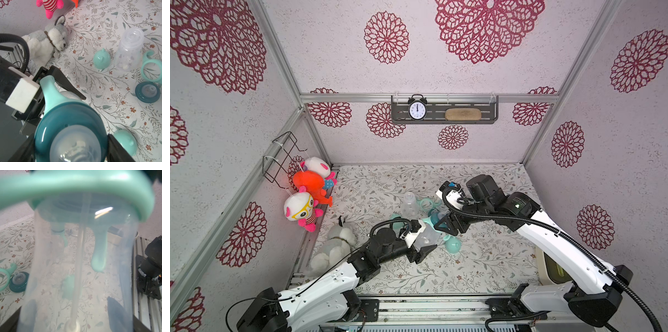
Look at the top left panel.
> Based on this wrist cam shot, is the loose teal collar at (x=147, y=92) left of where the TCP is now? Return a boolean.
False
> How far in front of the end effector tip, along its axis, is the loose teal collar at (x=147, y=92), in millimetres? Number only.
203
